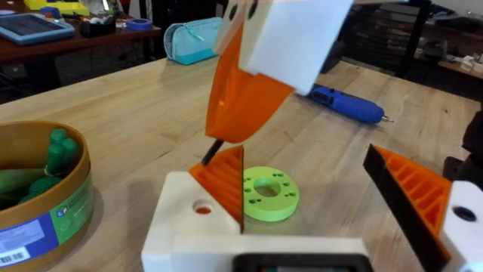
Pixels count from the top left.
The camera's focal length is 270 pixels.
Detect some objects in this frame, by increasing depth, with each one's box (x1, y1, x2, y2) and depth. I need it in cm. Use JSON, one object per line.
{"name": "brown round container", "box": [0, 121, 94, 272], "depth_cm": 31.7}
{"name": "lime green plastic ring", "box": [243, 166, 299, 221], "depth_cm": 34.8}
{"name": "blue electric screwdriver", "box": [309, 84, 394, 124], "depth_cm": 57.0}
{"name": "teal pencil case", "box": [164, 17, 221, 65], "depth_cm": 74.6}
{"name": "blue tablet", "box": [0, 14, 75, 45], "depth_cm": 103.8}

